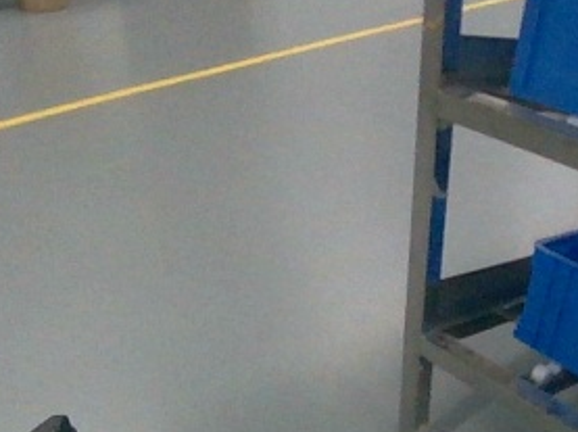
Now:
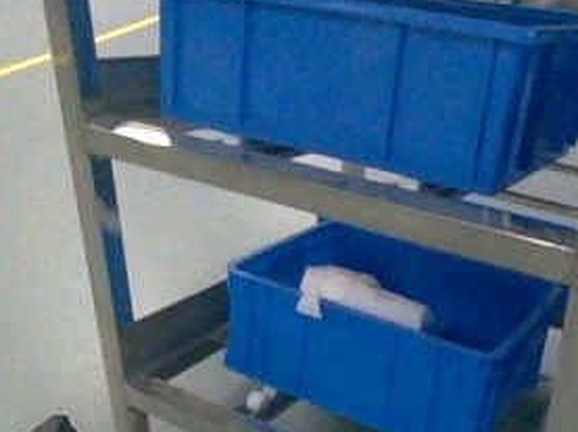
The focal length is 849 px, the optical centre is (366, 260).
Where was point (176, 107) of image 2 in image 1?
[526, 86]
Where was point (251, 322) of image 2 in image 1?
[549, 299]
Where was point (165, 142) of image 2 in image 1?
[513, 117]
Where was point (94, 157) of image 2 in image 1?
[440, 124]
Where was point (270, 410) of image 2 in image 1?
[553, 384]
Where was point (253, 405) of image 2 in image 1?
[538, 377]
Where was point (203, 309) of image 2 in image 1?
[496, 282]
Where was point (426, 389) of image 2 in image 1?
out of view
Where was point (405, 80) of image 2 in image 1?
out of view
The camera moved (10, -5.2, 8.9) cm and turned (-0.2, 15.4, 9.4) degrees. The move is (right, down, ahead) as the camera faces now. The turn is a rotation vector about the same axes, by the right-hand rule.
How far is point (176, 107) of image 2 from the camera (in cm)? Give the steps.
In image 1: (526, 86)
Lens distortion: small
Without the rotation = (526, 86) rotated by (0.2, -15.4, -9.4) degrees = (266, 80)
Shift in x = 266 - 176 = 90 px
Pixels from centre = 266 - 366 = -100 px
Depth = (focal length * move right - pixels from centre * move ahead) / shift = (849 * 10 - (-100) * 8.9) / 90 = (8490 - (-890)) / 90 = 9380 / 90 = 104.2 cm
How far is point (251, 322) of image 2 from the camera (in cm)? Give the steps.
In image 1: (549, 299)
Lens distortion: small
Without the rotation = (549, 299) rotated by (0.2, -15.4, -9.4) degrees = (323, 284)
Shift in x = 323 - 251 = 72 px
Pixels from centre = 323 - 366 = -43 px
Depth = (focal length * move right - pixels from centre * move ahead) / shift = (849 * 10 - (-43) * 8.9) / 72 = (8490 - (-382.7)) / 72 = 8872.7 / 72 = 123.2 cm
